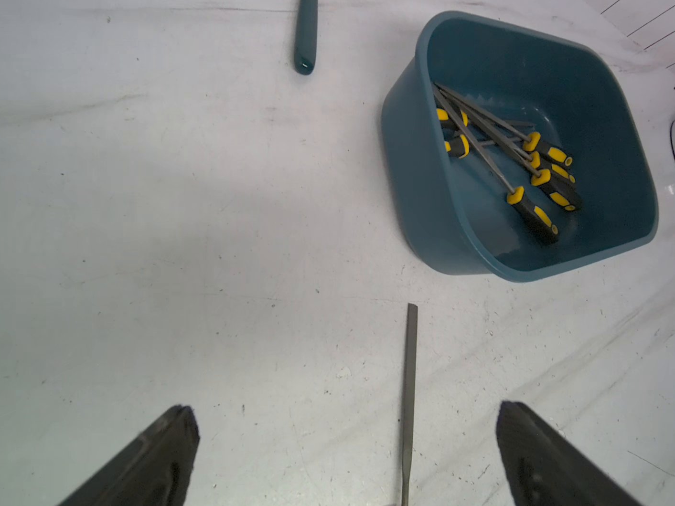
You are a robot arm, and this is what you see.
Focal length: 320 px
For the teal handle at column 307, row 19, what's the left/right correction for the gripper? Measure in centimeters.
2.0 cm left

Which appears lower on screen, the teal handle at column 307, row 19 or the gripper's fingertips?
the gripper's fingertips

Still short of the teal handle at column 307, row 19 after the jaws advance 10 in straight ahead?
no

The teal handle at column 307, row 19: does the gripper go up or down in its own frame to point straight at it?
up

